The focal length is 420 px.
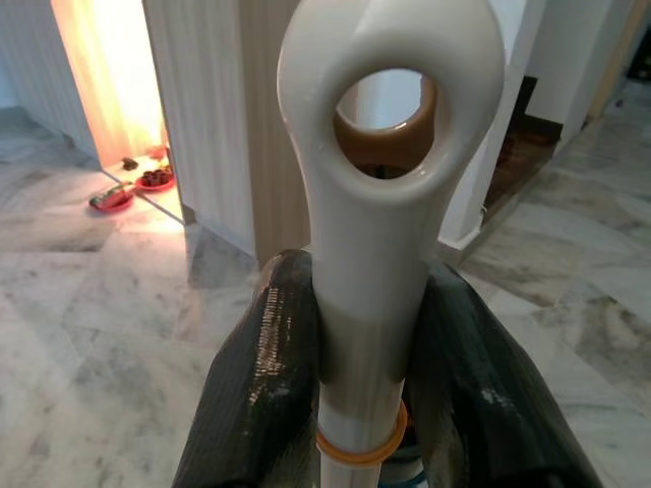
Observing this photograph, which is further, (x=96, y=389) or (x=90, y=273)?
(x=90, y=273)

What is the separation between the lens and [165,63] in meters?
1.11

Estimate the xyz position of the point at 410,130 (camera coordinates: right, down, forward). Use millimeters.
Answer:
(13, -18, 68)

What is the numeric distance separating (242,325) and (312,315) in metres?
0.01

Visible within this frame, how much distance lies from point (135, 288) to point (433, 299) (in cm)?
124.9

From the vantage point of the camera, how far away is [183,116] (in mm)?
1167

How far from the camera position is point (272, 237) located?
48.64 inches

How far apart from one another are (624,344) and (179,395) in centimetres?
111.0

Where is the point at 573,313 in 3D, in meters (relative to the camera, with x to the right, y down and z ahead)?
(0.676, 0.199, 1.164)

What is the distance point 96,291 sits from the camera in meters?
1.16

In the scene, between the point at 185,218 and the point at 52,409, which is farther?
the point at 185,218

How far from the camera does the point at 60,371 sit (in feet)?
3.13

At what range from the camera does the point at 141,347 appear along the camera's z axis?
3.333 ft

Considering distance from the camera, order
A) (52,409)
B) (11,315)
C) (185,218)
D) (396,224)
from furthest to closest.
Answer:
(185,218) → (11,315) → (52,409) → (396,224)

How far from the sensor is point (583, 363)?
39.87 inches

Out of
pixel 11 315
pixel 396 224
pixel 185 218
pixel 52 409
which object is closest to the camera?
pixel 396 224

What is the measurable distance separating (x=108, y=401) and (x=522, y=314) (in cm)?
105.9

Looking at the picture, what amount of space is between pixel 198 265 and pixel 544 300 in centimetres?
103.0

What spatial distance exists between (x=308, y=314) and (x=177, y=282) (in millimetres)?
1220

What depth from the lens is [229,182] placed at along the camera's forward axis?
115.2 centimetres

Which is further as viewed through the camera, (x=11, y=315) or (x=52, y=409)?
(x=11, y=315)

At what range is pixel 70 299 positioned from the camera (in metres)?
1.13

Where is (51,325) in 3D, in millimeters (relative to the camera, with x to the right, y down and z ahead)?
(-721, 212, 1054)
